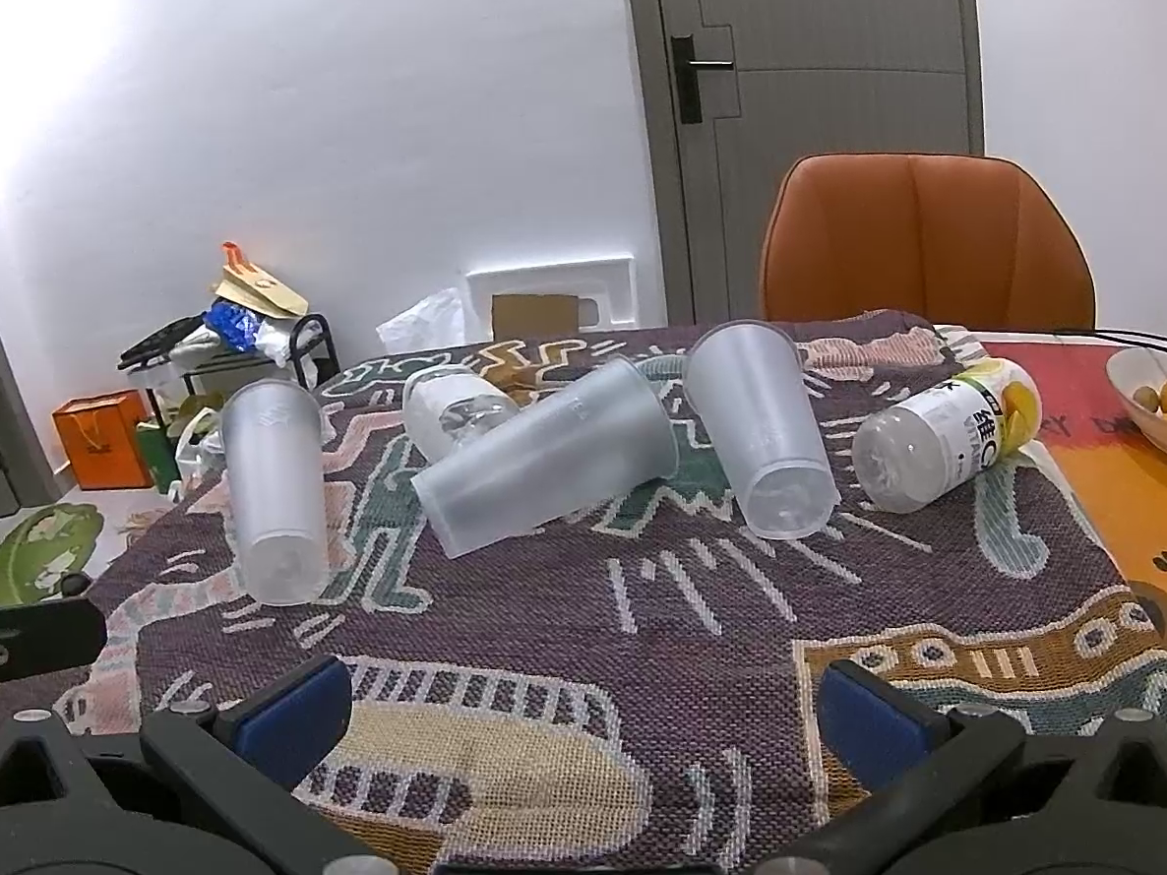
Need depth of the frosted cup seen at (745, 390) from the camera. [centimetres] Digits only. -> 43
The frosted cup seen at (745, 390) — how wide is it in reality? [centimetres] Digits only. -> 6
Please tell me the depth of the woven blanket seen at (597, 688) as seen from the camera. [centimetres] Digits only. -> 33
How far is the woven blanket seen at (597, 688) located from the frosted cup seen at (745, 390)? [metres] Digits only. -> 0.21
